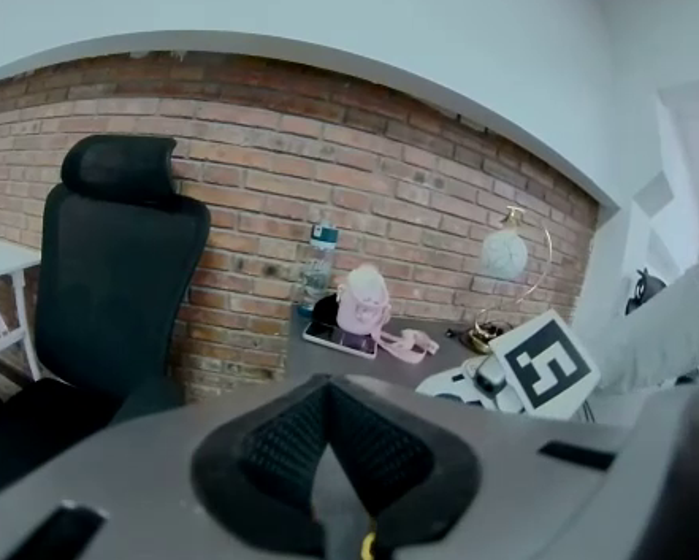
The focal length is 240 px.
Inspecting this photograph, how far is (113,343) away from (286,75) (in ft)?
2.72

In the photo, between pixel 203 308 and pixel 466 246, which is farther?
pixel 466 246

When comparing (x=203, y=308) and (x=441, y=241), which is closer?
(x=203, y=308)

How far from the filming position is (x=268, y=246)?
0.63 meters

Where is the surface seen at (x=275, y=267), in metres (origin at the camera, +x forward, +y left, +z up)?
(0.650, 0.209, 0.034)

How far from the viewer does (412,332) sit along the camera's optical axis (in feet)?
1.95

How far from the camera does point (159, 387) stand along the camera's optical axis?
0.28 m

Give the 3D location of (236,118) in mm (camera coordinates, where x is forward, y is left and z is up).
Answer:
(520, 301, 436)

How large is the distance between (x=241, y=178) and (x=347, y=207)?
30.4 centimetres

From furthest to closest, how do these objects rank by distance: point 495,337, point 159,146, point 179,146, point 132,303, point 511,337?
1. point 495,337
2. point 179,146
3. point 132,303
4. point 159,146
5. point 511,337

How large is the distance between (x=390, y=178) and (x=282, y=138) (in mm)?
326

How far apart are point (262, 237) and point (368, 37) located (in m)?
0.59

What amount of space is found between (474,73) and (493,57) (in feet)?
0.41

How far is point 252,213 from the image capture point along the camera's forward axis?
598 mm

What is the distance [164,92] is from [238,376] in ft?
2.98

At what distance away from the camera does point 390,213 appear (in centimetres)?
68.6

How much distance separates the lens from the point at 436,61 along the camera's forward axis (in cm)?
46.6

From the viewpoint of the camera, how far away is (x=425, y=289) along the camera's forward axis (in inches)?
30.58

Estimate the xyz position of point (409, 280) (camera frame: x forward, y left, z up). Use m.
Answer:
(0.754, -0.191, -0.001)

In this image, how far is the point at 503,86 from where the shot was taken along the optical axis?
522mm

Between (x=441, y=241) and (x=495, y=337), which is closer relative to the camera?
(x=495, y=337)

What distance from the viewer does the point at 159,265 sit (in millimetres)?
452

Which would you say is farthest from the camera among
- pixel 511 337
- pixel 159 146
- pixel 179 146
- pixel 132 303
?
pixel 179 146
